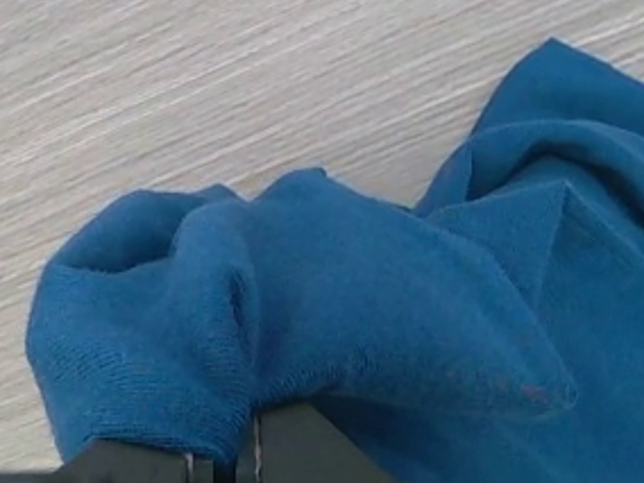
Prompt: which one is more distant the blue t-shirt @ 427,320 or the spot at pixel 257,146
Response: Looks like the spot at pixel 257,146.

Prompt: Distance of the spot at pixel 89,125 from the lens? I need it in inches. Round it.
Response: Its depth is about 15 in.

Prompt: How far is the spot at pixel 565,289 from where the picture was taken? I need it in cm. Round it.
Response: 25 cm or so.

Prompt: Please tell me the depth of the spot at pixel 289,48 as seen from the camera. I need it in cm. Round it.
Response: Maybe 37 cm.

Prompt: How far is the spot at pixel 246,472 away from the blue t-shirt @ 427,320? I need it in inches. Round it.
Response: The distance is about 2 in.

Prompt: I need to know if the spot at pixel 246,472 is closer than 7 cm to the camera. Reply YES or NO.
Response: NO

